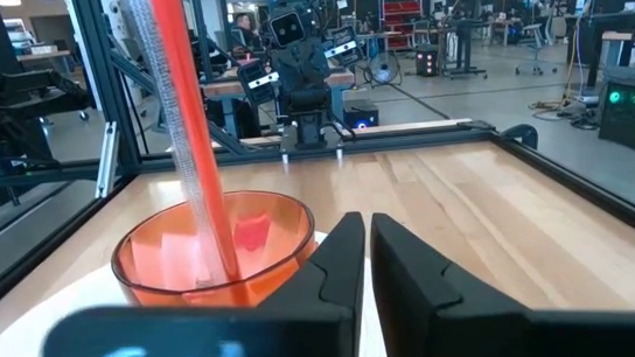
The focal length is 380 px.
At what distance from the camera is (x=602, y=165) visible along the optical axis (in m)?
2.48

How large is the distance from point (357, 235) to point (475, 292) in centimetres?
3.1

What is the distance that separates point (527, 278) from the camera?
1.187 ft

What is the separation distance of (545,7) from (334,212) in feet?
16.70

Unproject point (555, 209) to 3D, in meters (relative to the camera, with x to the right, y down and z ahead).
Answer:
(0.311, 0.041, 0.480)

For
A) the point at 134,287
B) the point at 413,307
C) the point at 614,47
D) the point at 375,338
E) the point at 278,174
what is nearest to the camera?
the point at 413,307

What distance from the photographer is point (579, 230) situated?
0.43 metres

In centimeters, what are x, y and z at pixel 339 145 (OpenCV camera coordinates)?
(4.5, -6.7, 75.9)

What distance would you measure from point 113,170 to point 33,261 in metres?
0.25

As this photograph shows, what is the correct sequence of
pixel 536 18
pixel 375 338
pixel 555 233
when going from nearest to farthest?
pixel 375 338
pixel 555 233
pixel 536 18

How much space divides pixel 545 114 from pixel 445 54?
1.44m

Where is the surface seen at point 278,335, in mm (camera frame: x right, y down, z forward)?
(-3, 14, 33)

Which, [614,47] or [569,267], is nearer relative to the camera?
[569,267]

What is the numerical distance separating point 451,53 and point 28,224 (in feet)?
14.69

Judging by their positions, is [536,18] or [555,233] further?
[536,18]

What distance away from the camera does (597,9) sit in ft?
10.79

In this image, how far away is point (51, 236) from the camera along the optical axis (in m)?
0.51

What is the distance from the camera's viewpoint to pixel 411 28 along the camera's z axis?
4438mm

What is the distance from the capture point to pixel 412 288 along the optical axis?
7.0cm

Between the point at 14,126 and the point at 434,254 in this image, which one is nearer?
the point at 434,254

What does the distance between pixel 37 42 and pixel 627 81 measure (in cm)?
505.5

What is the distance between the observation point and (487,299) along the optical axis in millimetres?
60

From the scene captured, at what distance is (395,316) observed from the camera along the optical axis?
0.08 m
